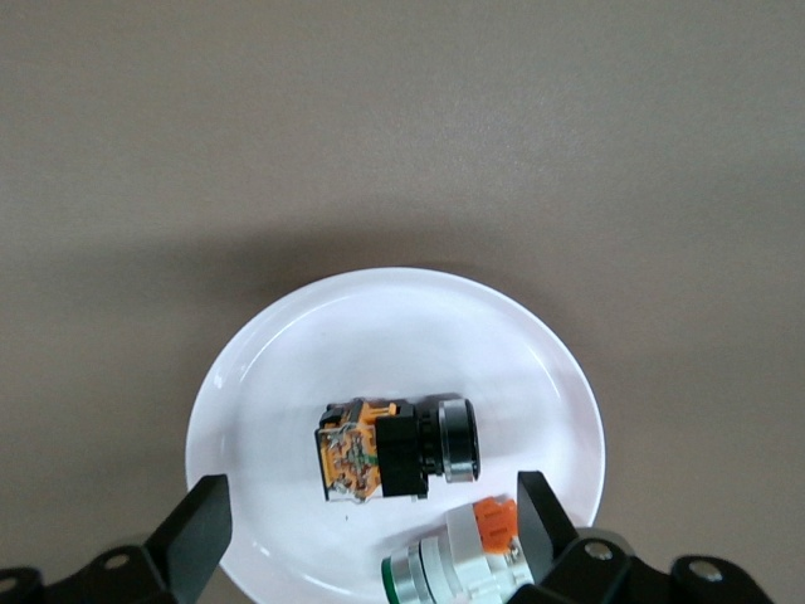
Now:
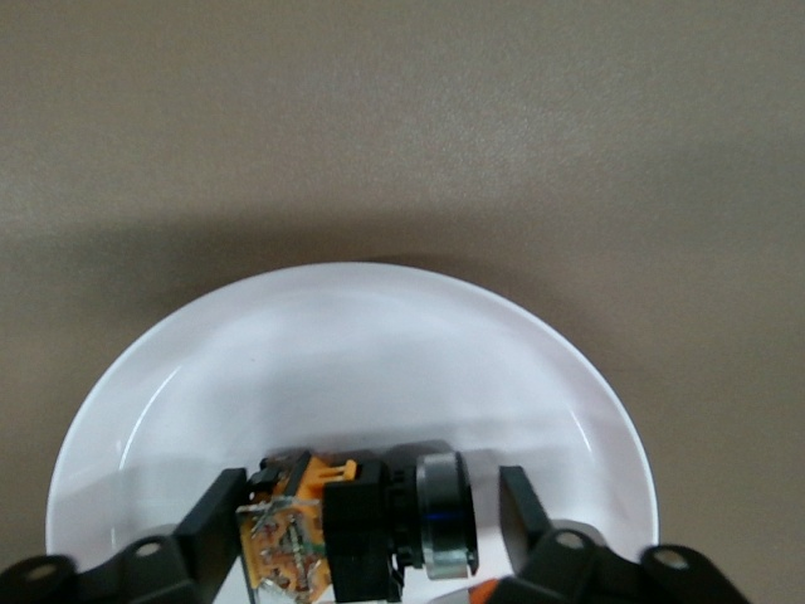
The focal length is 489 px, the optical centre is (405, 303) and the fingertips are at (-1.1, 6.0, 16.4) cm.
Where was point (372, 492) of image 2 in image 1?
[408, 422]
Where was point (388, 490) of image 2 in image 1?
[418, 423]
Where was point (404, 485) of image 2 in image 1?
[430, 419]
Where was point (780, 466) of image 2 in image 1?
[697, 416]
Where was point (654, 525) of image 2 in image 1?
[602, 452]
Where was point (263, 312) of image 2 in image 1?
[330, 302]
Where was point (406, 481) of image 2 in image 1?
[432, 416]
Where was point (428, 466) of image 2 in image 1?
[446, 408]
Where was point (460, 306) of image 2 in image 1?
[470, 298]
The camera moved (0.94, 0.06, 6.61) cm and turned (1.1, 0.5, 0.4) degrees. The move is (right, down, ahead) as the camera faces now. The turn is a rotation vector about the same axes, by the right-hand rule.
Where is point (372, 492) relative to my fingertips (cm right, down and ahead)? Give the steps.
In image 1: (408, 422)
Lens distortion: small
With the camera's turn undone = (408, 422) rotated by (-1.1, -0.5, -0.4) degrees = (405, 432)
Disparity in y = 432 - 492 = -60 px
Pixels from centre = 432 - 303 = 129 px
Depth = (focal length * move down - pixels from centre * move ahead) / disparity = (489 * 0.06 - 129 * 6.61) / (-60) = (29.34 - 852.69) / (-60) = -823.35 / (-60) = 13.7 cm
Right of the camera = (x - centre x) * depth / focal length = (372 - 405) * 13.7 / 489 = -0.9 cm
Down from the camera = (y - centre y) * depth / focal length = (492 - 303) * 13.7 / 489 = 5.3 cm
From the fingertips = (right, down, depth) - fingertips = (-0.9, 5.3, 13.7) - (-1.1, 6.0, 16.4) = (0.2, -0.7, -2.7) cm
Between the fingers? maybe
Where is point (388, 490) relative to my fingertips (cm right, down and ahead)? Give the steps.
In image 1: (418, 423)
Lens distortion: small
With the camera's turn undone = (418, 423) rotated by (-1.1, -0.5, -0.4) degrees = (415, 433)
Disparity in y = 433 - 490 = -57 px
Pixels from centre = 433 - 303 = 130 px
Depth = (focal length * move down - pixels from centre * move ahead) / disparity = (489 * 0.06 - 130 * 6.61) / (-57) = (29.34 - 859.3) / (-57) = -829.96 / (-57) = 14.6 cm
Right of the camera = (x - centre x) * depth / focal length = (388 - 405) * 14.6 / 489 = -0.5 cm
Down from the camera = (y - centre y) * depth / focal length = (490 - 303) * 14.6 / 489 = 5.6 cm
From the fingertips = (right, down, depth) - fingertips = (-0.5, 5.6, 14.6) - (-1.1, 6.0, 16.4) = (0.6, -0.4, -1.8) cm
Between the fingers? yes
